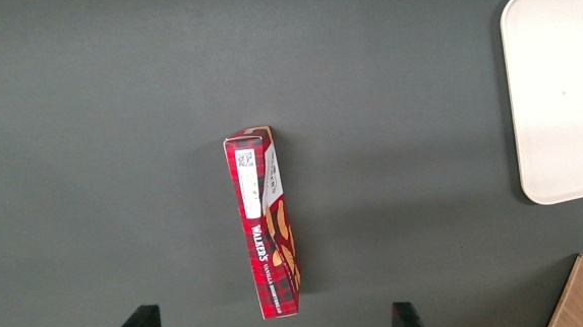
The axial distance from the jaws to the red cookie box at (267, 223) is 27.6 centimetres.
